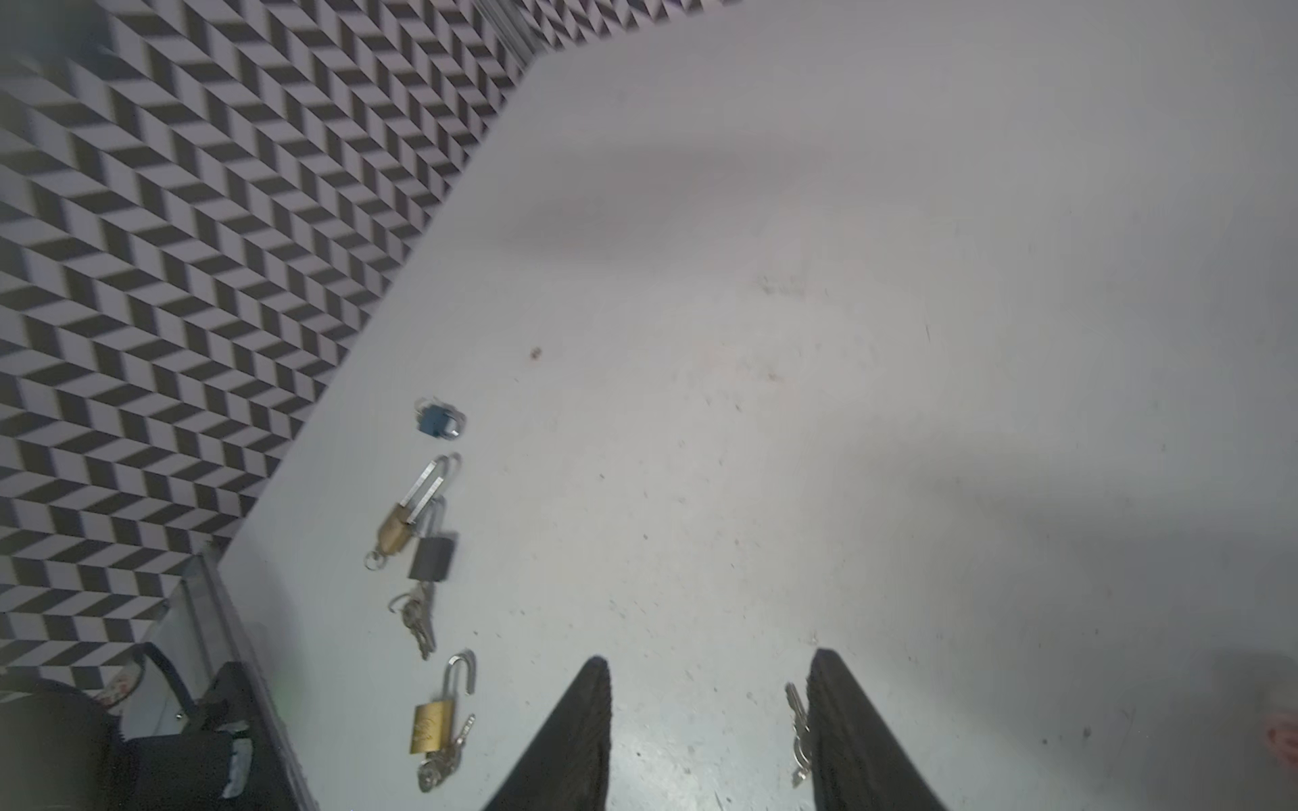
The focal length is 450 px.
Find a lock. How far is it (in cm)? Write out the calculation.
Location: (399, 525)
Edges: (370, 568), (448, 455)
Apparent span = sqrt((448 - 370)**2 + (568 - 455)**2) = 137 px
Real span ~ 10.9 cm
Distance = focal length * real span / apparent span = 450 * 10.9 / 137 = 35.8 cm
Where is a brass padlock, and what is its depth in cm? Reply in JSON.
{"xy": [435, 716], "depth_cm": 27.4}
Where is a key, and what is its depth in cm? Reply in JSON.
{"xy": [791, 691], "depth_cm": 19.7}
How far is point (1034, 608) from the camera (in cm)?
17.1
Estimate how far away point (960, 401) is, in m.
0.21
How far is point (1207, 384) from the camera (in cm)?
17.1
